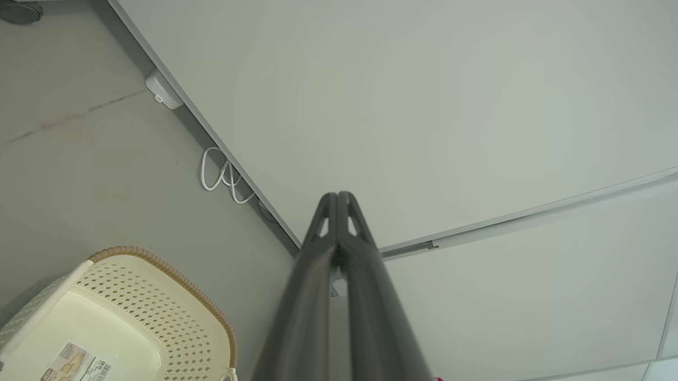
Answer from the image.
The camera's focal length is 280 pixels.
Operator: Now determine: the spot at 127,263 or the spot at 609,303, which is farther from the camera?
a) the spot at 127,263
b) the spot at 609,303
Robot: b
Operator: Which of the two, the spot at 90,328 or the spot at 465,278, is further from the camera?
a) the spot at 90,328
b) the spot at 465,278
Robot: b
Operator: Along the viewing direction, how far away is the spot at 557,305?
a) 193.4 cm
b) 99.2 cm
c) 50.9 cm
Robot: b
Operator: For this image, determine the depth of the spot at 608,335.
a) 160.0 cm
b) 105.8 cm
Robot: b
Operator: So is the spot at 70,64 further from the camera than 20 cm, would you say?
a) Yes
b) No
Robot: a
